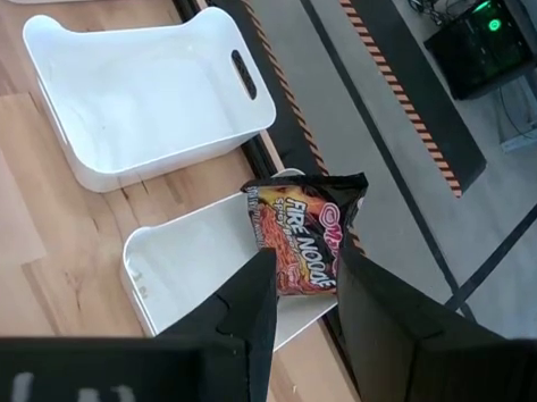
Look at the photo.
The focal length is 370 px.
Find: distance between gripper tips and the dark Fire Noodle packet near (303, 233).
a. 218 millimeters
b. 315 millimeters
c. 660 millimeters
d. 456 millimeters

a

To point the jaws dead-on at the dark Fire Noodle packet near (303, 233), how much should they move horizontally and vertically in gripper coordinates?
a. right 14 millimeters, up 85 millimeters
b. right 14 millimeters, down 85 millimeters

b

